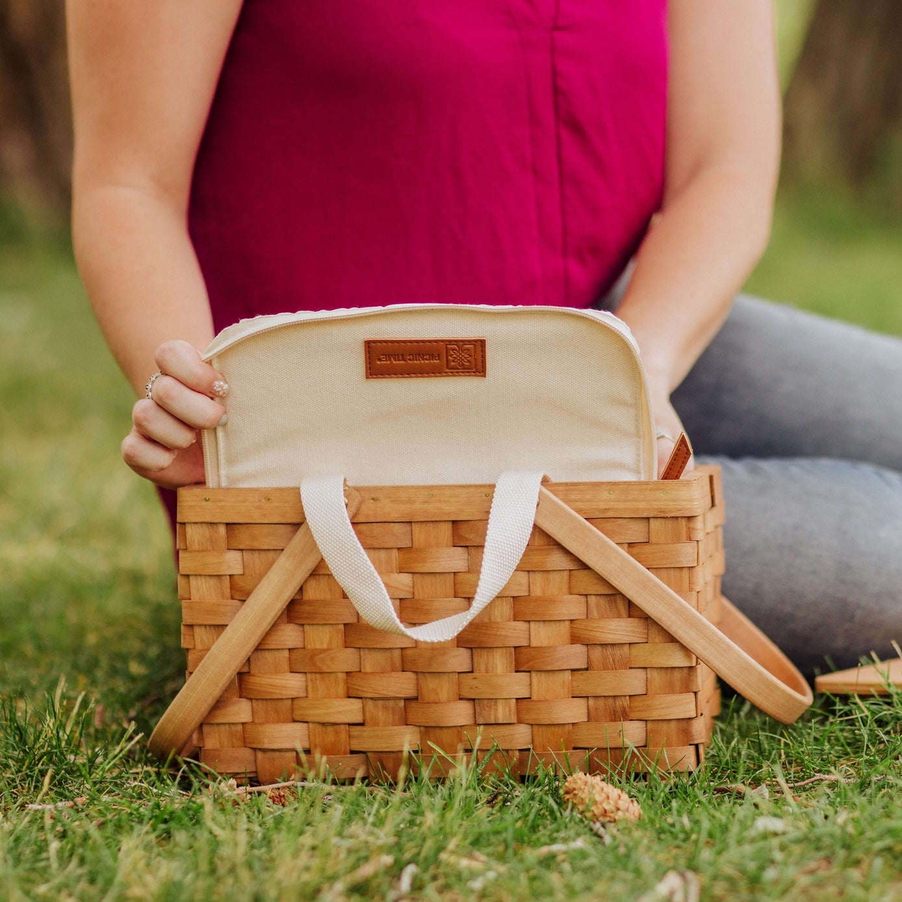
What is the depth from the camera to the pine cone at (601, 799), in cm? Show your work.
Opposite edges: (567, 777), (634, 821)
Real size across the line of sight ≈ 4.3 cm
Size in pixels = √((634 − 567)² + (821 − 777)²) = 80 px
Focal length ≈ 2630 px
Depth = focal length × real size / size in pixels = 2630 × 4.3 / 80 = 141.4 cm
